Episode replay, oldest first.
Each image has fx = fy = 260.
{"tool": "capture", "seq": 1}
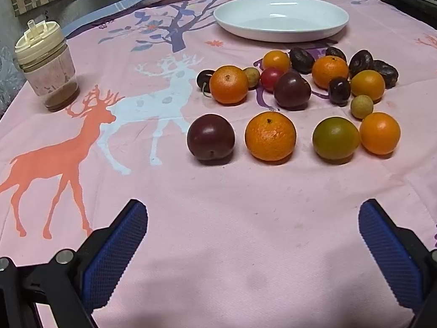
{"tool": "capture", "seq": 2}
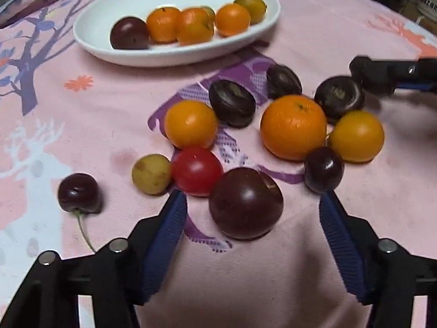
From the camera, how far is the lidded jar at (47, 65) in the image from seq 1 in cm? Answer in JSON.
{"result_cm": 26.4}

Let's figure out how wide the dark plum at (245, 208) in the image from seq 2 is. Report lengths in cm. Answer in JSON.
{"result_cm": 3.8}

